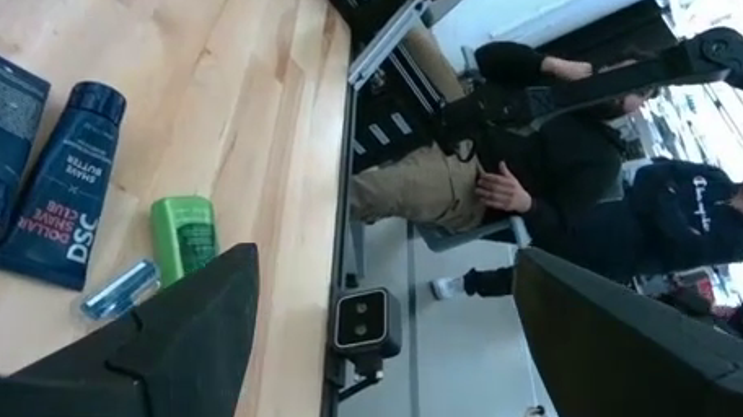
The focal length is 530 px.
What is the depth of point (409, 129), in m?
0.804
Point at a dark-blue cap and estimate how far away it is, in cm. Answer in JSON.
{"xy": [95, 96], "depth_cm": 27.2}
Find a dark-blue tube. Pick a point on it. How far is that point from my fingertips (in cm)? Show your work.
Where the fingertips would meet: pixel (389, 268), depth ≈ 11.0 cm
Dark-blue tube: pixel (44, 250), depth ≈ 24.1 cm
Ahead = object depth - fingertip depth = 24.1 - 11.0 = 13.1 cm
Right of the fingertips ≈ -14.6 cm
Down from the fingertips ≈ 1.5 cm
Distance = sqrt(ahead^2 + right^2 + down^2) = sqrt(13.1^2 + (-14.6)^2 + 1.5^2) = 19.7 cm
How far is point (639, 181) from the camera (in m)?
2.139
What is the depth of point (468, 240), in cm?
169.6
